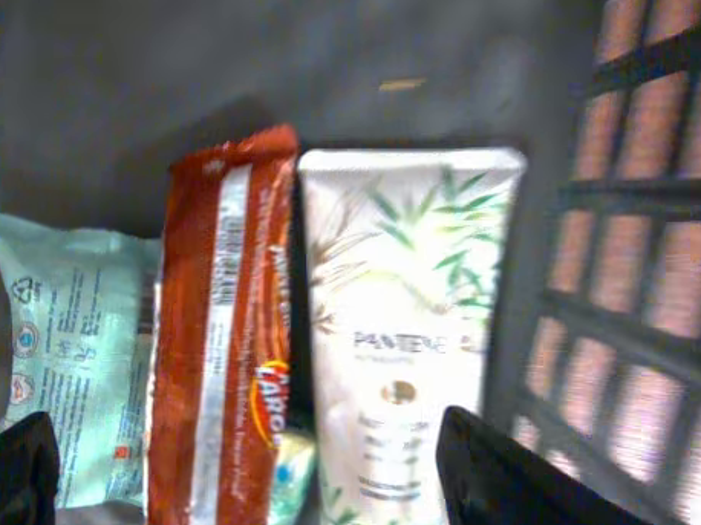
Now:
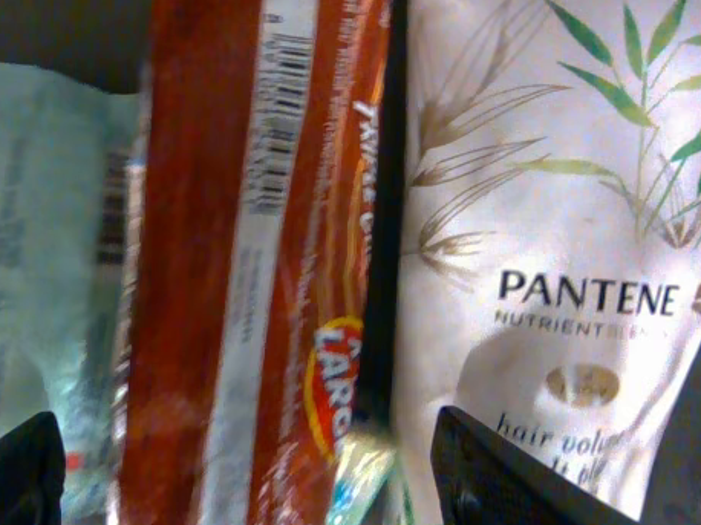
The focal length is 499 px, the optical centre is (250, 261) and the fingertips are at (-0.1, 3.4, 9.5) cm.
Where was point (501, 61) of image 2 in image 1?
[346, 221]
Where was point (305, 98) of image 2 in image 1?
[241, 246]
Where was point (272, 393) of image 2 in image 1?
[230, 401]
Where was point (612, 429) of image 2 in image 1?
[417, 418]
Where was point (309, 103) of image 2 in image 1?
[244, 248]
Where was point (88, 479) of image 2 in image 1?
[130, 466]
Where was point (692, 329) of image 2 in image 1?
[464, 361]
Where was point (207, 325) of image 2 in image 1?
[195, 364]
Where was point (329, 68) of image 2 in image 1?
[254, 230]
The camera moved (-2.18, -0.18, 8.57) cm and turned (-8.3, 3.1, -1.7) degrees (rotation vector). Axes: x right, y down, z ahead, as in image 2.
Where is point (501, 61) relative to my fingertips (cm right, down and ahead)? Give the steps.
In image 1: (346, 221)
Lens distortion: small
With the camera's turn undone = (346, 221) rotated by (8.3, -3.1, 1.7) degrees = (322, 150)
Shift in x = 322 − 501 = -179 px
Pixels from centre = 322 − 250 = 72 px
Depth = (focal length × move right − pixels from centre × move ahead) ÷ shift = (499 × (-2.18) − 72 × 8.57) ÷ (-179) = (-1087.82 − 617.04) ÷ (-179) = -1704.86 ÷ (-179) = 9.5 cm
Right of the camera = (x − centre x) × depth ÷ focal length = (501 − 250) × 9.5 ÷ 499 = 4.8 cm
Down from the camera = (y − centre y) × depth ÷ focal length = (61 − 261) × 9.5 ÷ 499 = -3.8 cm
Offset = (right, down, depth) − fingertips = (4.8, -3.8, 9.5) − (-0.1, 3.4, 9.5) = (4.9, -7.2, 0.0) cm
Between the fingers? no
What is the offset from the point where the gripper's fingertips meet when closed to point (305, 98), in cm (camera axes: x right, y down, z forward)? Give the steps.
In image 1: (241, 246)
Lens distortion: small
With the camera's turn undone = (241, 246) rotated by (8.3, -3.1, 1.7) degrees = (215, 172)
Shift in x = 215 − 305 = -90 px
Pixels from centre = 215 − 250 = -35 px
Depth = (focal length × move right − pixels from centre × move ahead) ÷ shift = (499 × (-2.18) − (-35) × 8.57) ÷ (-90) = (-1087.82 − (-299.95)) ÷ (-90) = -787.87 ÷ (-90) = 8.8 cm
Right of the camera = (x − centre x) × depth ÷ focal length = (305 − 250) × 8.8 ÷ 499 = 1.0 cm
Down from the camera = (y − centre y) × depth ÷ focal length = (98 − 261) × 8.8 ÷ 499 = -2.9 cm
Offset = (right, down, depth) − fingertips = (1.0, -2.9, 8.8) − (-0.1, 3.4, 9.5) = (1.1, -6.3, -0.7) cm
Between the fingers? no
